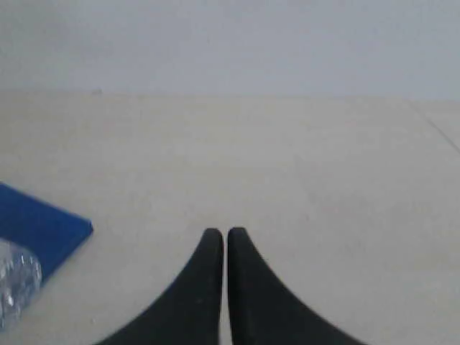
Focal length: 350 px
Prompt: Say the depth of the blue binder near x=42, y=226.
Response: 37.3 cm

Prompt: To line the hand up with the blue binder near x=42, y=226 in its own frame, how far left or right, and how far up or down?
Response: left: 19.1 cm; down: 12.6 cm

